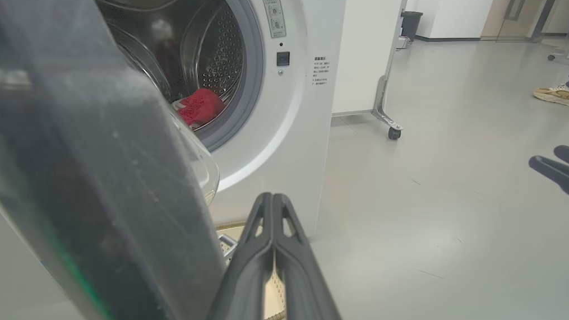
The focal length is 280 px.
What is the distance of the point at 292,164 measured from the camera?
52.4cm

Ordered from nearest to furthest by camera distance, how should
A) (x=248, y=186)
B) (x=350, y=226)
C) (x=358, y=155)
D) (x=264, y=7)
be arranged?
(x=264, y=7), (x=248, y=186), (x=350, y=226), (x=358, y=155)

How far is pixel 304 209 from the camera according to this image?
23.91 inches

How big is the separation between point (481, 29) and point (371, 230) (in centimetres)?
334.3

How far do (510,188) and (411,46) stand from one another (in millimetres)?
2327

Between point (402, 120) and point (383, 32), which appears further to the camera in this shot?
point (402, 120)

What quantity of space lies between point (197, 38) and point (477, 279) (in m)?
0.851

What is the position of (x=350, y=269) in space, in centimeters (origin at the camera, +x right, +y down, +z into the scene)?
(14.8, 25.2, 64.1)

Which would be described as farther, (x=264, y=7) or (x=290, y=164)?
(x=290, y=164)

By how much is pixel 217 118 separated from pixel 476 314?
63.7cm

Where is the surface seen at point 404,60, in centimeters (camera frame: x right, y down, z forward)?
(98.0, -81.2, 229.7)

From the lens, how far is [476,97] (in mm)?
1637

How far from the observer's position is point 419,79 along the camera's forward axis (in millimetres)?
1886

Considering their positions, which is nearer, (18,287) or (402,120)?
(18,287)

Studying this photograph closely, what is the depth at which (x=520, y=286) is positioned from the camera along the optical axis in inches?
24.62

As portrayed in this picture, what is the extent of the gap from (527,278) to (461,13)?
10.085 feet

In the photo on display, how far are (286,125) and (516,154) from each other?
111.4 centimetres

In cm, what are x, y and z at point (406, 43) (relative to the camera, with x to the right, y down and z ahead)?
(118.9, -114.3, 273.7)

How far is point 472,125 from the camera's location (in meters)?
1.319

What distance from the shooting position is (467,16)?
2.868 metres

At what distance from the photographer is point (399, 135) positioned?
118.2cm

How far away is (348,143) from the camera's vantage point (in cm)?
112.4

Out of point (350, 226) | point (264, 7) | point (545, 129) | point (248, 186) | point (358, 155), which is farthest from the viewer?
point (545, 129)
